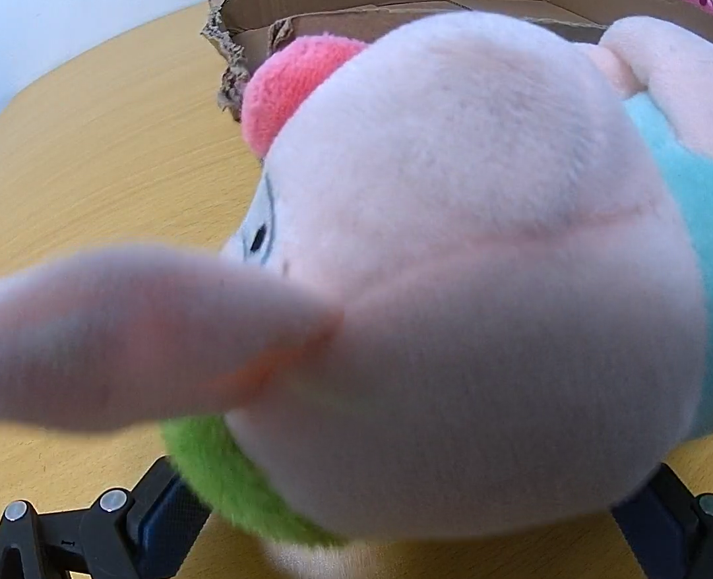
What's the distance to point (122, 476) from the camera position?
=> ~0.096 metres
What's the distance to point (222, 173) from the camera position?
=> ~0.177 metres
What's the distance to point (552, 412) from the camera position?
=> ~0.045 metres
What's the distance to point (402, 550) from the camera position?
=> ~0.087 metres
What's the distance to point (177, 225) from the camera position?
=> ~0.156 metres
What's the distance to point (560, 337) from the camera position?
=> ~0.044 metres
